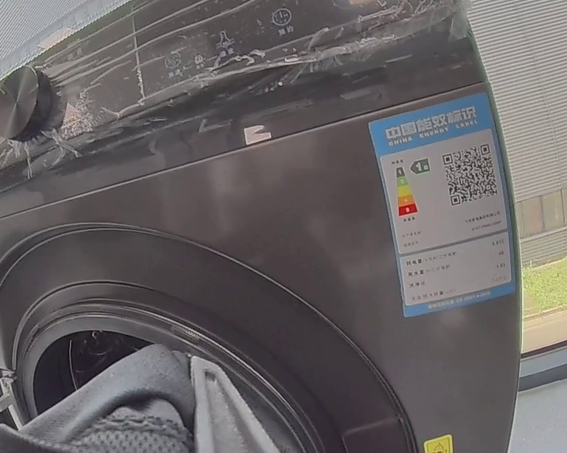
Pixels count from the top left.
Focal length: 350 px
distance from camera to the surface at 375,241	196 millimetres
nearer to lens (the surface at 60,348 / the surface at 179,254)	the surface at 179,254
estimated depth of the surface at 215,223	208 millimetres
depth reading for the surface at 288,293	214 millimetres
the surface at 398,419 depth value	224 millimetres
